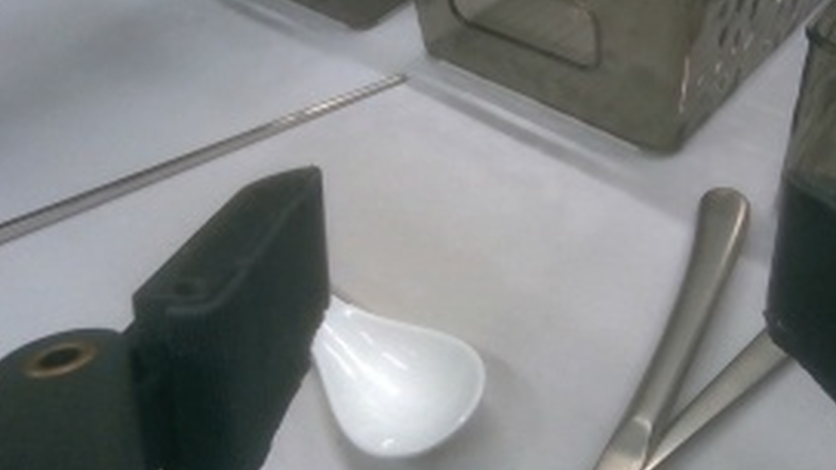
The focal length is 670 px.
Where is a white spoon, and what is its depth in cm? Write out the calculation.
Position in the image: (394, 382)
Edges: (370, 452), (412, 323)
Apparent span = √((412 - 370)² + (452 - 323)²) = 136 px
Actual span ≈ 4.3 cm
Distance from the camera = focal length · actual span / apparent span = 670 · 4.3 / 136 = 21.2 cm
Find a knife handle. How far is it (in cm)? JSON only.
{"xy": [680, 333], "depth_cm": 21.1}
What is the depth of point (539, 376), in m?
0.211
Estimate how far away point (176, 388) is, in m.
0.065
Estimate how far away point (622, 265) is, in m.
0.239
